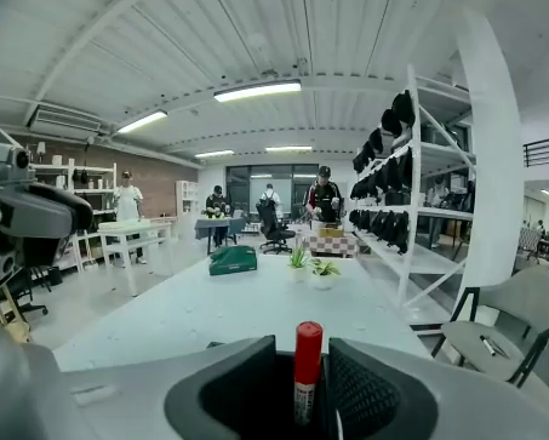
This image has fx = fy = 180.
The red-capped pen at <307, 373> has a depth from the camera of 0.09m.
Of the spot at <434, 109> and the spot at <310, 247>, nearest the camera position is the spot at <434, 109>.
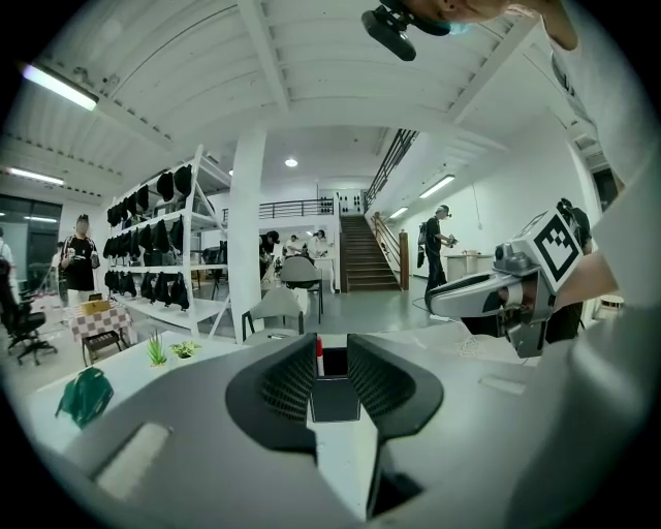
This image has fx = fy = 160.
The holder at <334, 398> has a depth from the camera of 0.20m.
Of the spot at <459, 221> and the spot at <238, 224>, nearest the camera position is the spot at <238, 224>.
